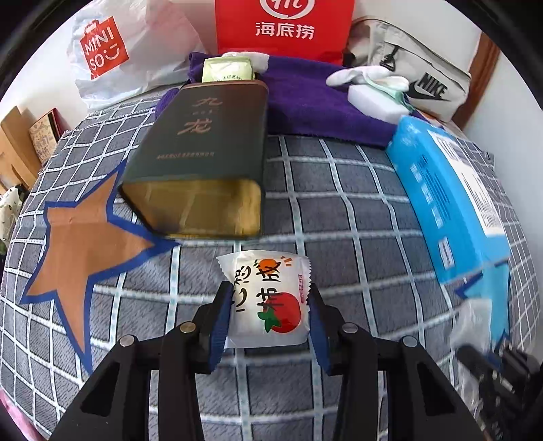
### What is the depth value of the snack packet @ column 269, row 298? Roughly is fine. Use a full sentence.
The range from the camera to the snack packet @ column 269, row 298 is 11 cm.

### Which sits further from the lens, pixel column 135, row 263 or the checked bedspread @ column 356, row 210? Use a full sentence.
Depth comparison of the checked bedspread @ column 356, row 210 and pixel column 135, row 263: the farther is the checked bedspread @ column 356, row 210.

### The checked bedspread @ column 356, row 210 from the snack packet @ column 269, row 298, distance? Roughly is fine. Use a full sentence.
The segment joining the checked bedspread @ column 356, row 210 and the snack packet @ column 269, row 298 has a length of 10 cm.

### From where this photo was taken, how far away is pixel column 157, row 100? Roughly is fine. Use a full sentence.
Pixel column 157, row 100 sits 23 cm from the camera.

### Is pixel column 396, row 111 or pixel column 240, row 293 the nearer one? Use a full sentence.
Of pixel column 396, row 111 and pixel column 240, row 293, the camera is closer to pixel column 240, row 293.

